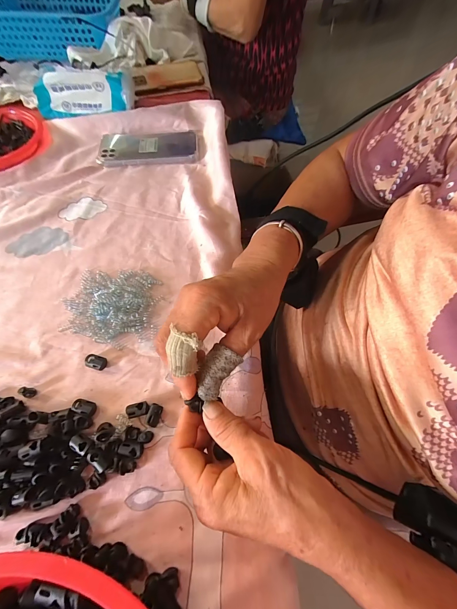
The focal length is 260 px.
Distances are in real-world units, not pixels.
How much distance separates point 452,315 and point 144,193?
39.0 cm

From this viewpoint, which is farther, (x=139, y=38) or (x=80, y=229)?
(x=139, y=38)

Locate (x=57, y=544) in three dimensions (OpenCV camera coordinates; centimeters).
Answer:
(-13.6, 19.1, 19.5)

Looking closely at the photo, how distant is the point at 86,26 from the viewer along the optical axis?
0.555 meters

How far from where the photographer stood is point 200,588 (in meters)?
0.188

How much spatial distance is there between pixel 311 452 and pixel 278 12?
948 millimetres

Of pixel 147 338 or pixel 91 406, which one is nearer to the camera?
pixel 91 406

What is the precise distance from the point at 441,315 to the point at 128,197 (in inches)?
15.59

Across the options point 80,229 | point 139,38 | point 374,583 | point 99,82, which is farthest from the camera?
point 139,38

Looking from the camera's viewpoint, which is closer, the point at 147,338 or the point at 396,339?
the point at 396,339

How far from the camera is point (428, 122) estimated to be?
22.8 cm

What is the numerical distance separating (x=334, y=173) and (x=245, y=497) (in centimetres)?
31.4

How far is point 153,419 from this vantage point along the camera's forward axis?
9.39 inches

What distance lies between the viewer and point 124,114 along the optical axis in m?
0.468

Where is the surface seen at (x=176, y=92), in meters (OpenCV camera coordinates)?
(-0.113, -0.446, 0.574)

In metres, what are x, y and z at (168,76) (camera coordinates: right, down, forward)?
(-0.132, -0.486, 0.582)

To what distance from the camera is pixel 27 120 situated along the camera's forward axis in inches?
18.88

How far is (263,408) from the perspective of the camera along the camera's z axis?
0.259 meters

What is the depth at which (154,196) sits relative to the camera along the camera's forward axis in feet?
1.303

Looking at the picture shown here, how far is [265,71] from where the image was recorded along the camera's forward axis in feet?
2.542

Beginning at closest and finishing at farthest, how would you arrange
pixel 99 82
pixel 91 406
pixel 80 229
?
pixel 91 406 < pixel 80 229 < pixel 99 82

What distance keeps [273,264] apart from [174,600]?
0.882 feet

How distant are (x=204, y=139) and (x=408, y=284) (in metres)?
0.432
